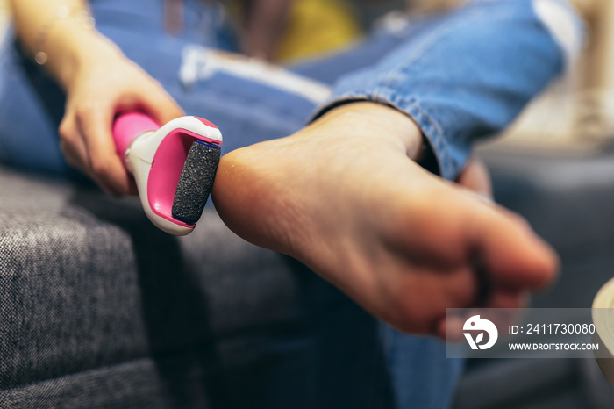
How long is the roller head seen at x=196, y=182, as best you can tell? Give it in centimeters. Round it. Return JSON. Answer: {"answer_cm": 4}
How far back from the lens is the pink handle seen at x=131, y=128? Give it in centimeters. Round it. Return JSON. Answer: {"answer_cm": 35}
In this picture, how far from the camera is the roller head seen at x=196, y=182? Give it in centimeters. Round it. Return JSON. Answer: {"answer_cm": 31}
